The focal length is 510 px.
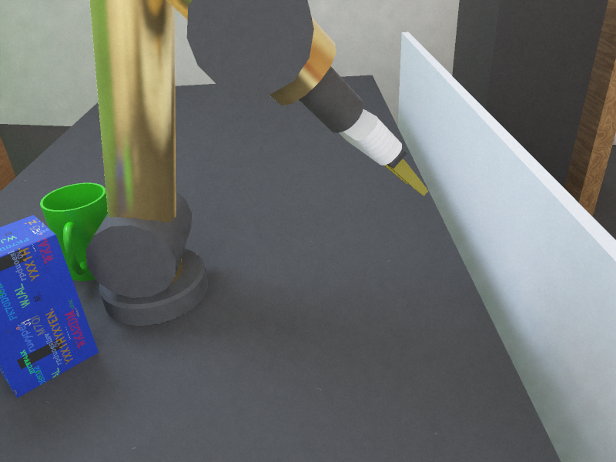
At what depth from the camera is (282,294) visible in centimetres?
68.4

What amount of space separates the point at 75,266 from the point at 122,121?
0.810 feet

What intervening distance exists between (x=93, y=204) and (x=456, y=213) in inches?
27.92

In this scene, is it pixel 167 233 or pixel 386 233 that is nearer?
pixel 167 233

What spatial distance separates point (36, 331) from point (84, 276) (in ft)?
0.638

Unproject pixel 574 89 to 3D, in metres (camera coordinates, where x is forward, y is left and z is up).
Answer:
(2.069, -1.083, 0.573)

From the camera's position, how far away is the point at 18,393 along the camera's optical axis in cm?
55.1

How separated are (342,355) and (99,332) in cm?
30.5

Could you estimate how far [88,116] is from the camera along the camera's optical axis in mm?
1388

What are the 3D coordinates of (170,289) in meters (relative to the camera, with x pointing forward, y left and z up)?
(0.648, 0.175, -0.075)

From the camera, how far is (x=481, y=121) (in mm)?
882

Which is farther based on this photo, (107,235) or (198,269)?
(198,269)

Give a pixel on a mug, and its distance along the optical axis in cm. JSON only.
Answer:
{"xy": [75, 222], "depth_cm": 68.5}

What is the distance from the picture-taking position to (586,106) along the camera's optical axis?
7.781 feet

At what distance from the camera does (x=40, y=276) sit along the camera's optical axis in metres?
0.524

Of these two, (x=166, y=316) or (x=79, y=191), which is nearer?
(x=166, y=316)

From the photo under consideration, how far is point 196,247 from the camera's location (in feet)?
2.608

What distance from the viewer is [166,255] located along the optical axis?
1.967 ft
